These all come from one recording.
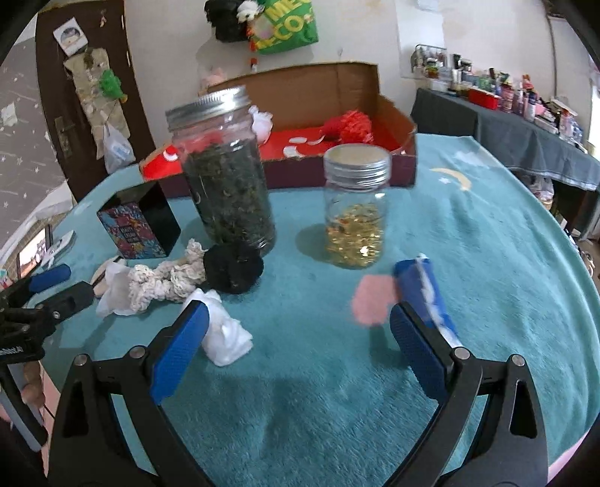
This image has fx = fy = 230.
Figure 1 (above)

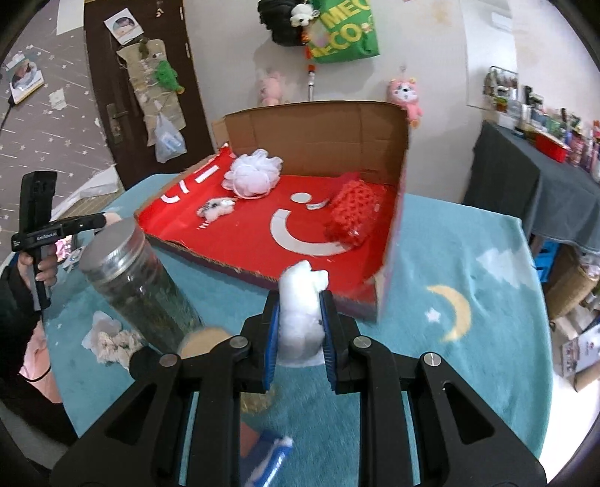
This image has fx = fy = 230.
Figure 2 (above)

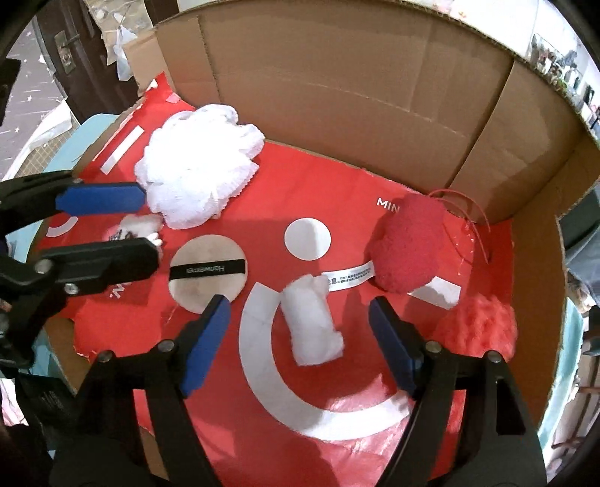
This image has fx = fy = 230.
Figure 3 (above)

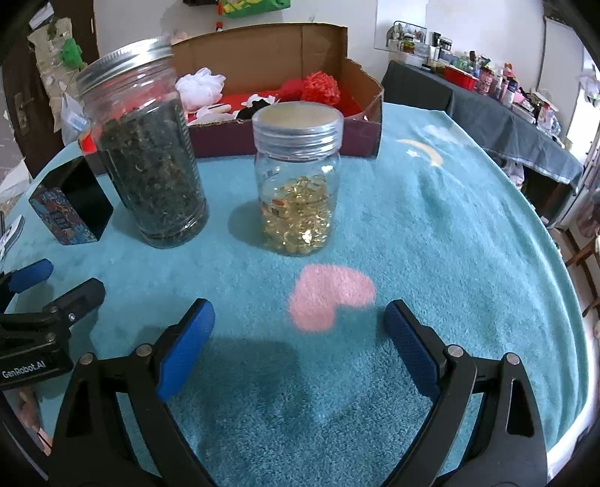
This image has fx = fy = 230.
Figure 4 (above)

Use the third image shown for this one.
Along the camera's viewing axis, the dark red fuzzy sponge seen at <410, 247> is 13 cm out.
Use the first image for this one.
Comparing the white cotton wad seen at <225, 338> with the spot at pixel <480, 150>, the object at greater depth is the spot at pixel <480, 150>.
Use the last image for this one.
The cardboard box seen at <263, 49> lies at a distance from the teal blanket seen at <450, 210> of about 39 cm.
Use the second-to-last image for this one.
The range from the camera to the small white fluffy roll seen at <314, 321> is 11 cm.
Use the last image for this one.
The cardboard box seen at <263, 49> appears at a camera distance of 31 cm.
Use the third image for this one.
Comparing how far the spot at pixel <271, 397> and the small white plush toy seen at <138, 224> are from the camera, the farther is the small white plush toy seen at <138, 224>.
